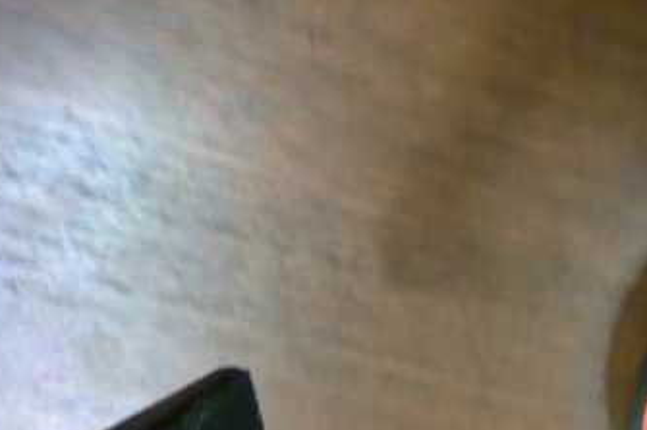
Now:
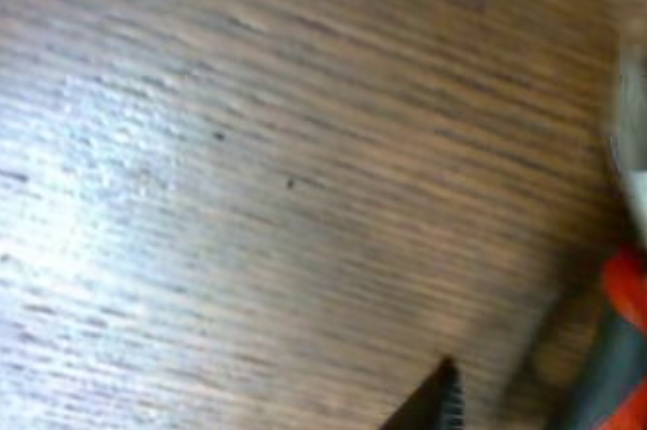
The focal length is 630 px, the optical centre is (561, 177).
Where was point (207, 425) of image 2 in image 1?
[235, 276]
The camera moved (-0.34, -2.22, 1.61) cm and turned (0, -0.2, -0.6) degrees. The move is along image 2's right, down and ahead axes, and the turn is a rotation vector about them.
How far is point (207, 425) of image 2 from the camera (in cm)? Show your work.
Same point in image 1: (235, 276)
Lens distortion: small
Corrected for the turn = (235, 276) rotated by (0, 0.2, 0.6) degrees = (237, 272)
Shift in y = 272 − 425 = -153 px
Pixels from centre = 272 − 177 = 95 px
Depth = (focal length × move down − pixels from centre × move ahead) ÷ shift = (630 × (-2.22) − 95 × 1.61) ÷ (-153) = (-1398.6 − 152.95) ÷ (-153) = -1551.55 ÷ (-153) = 10.1 cm
